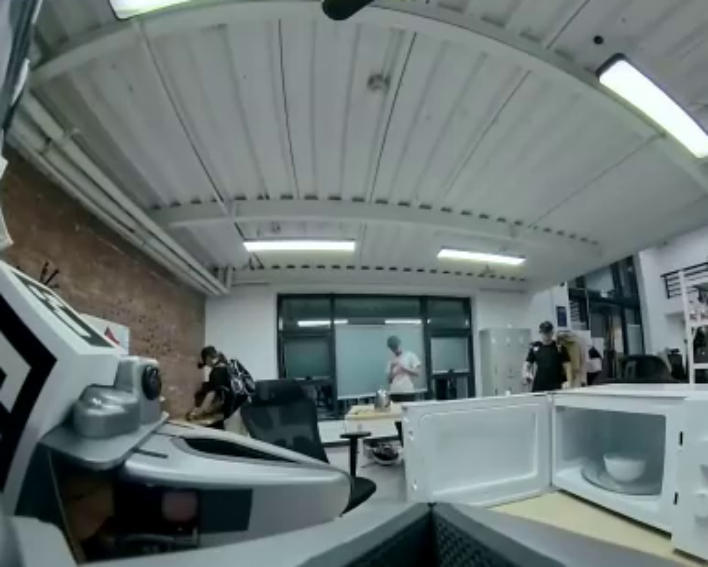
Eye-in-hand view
<question>How far does the spot at (609,178) lie from the point of view of this shot? Round it. Don't use digits.</question>
<answer>Two hundred five centimetres.</answer>
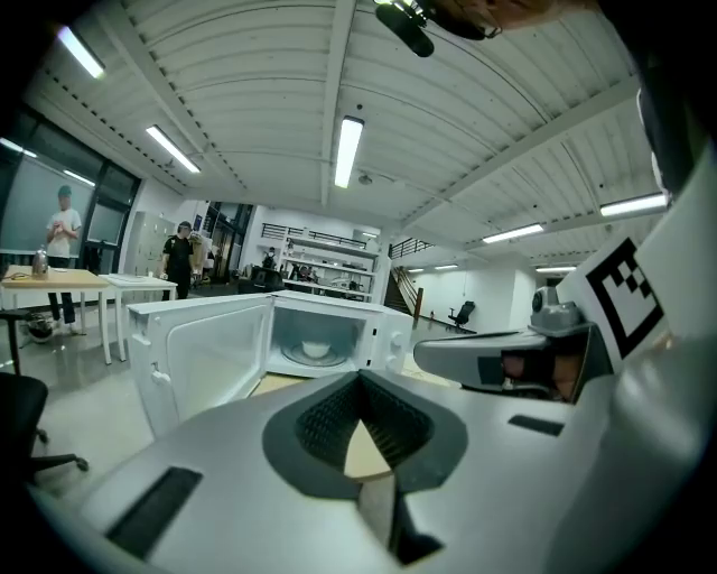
<question>How far does the spot at (485,178) lie from the point of view of this shot? Round it. Don't use digits.</question>
<answer>One hundred sixty-six centimetres.</answer>
